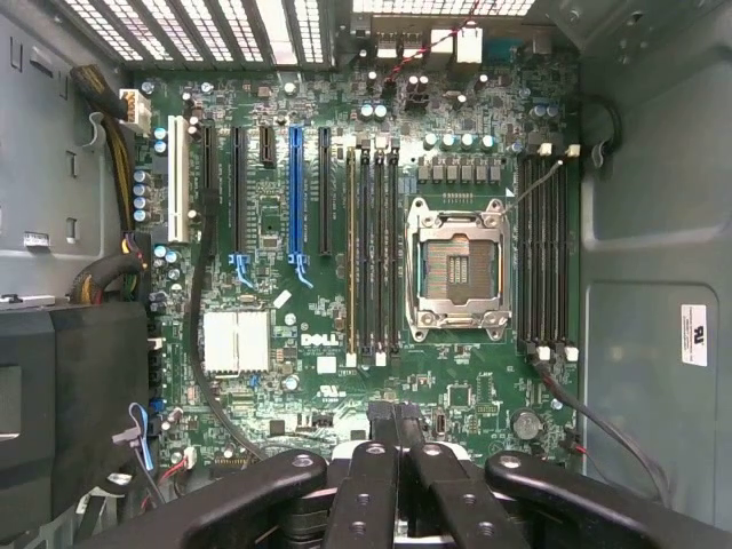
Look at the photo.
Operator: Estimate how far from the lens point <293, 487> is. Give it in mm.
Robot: around 92 mm
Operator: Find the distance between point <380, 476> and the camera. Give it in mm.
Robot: around 94 mm
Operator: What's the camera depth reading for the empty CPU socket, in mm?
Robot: around 328 mm
